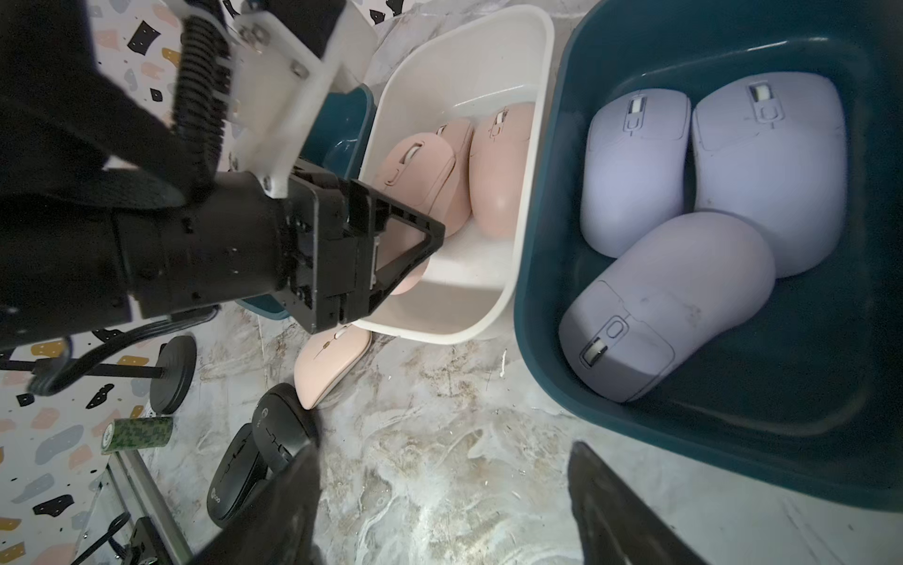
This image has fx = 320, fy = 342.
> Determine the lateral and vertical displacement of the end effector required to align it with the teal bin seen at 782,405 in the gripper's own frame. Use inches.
6.5 inches right / 1.3 inches down
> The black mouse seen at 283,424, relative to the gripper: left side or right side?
left
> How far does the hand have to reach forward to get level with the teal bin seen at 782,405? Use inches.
roughly 2.0 inches
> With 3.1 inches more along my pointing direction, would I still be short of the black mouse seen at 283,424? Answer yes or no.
yes
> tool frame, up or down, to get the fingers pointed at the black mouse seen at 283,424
down
